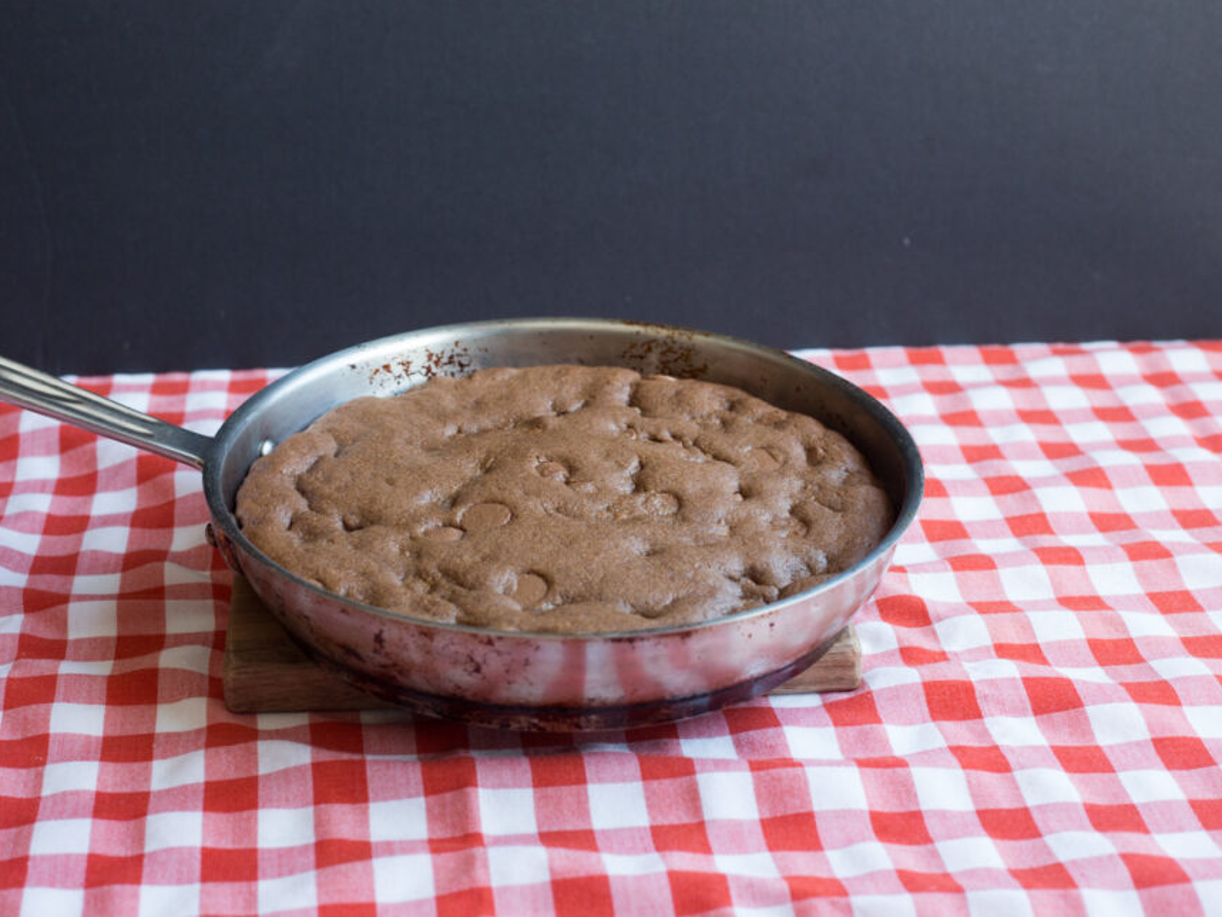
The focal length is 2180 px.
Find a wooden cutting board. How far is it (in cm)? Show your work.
Position in the image: (311, 687)
Opposite edges: (228, 665), (862, 674)
Apparent size = √((862 - 228)² + (674 - 665)²) = 634 px
True size ≈ 22.0 cm
Distance from the camera = focal length · true size / apparent size = 2180 · 22.0 / 634 = 75.6 cm
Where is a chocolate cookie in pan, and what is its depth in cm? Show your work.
Position in the image: (563, 499)
Opposite edges: (237, 499), (890, 504)
Apparent size = √((890 - 237)² + (504 - 499)²) = 653 px
True size ≈ 23.5 cm
Distance from the camera = focal length · true size / apparent size = 2180 · 23.5 / 653 = 78.5 cm
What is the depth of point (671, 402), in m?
0.853
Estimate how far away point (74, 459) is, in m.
0.945
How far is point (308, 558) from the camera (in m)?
0.748
